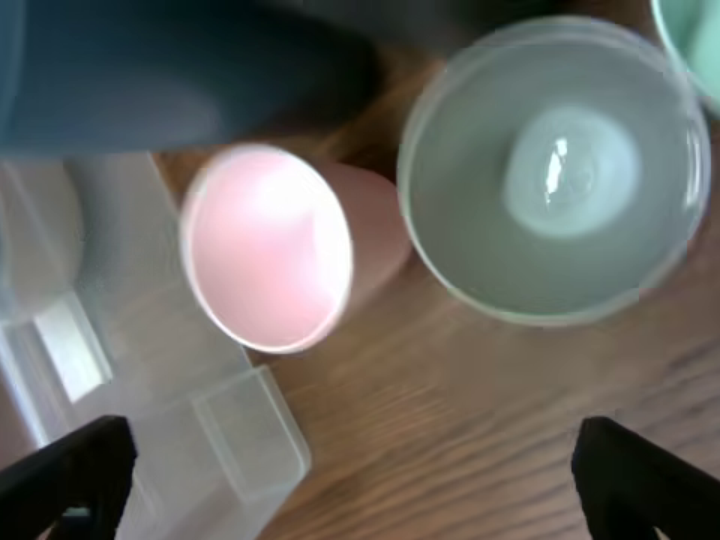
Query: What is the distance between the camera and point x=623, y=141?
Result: Somewhere near 18.7 centimeters.
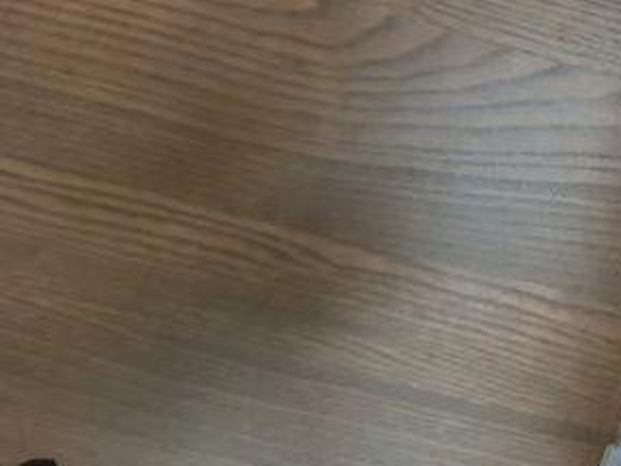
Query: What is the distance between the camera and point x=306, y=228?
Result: Somewhere near 38.1 centimeters.
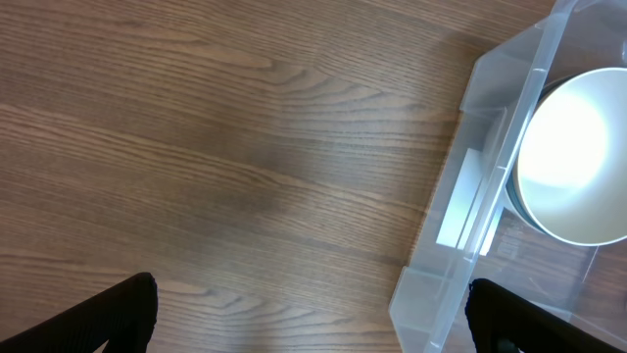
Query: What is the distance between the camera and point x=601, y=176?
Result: Somewhere near 35.7 centimeters.
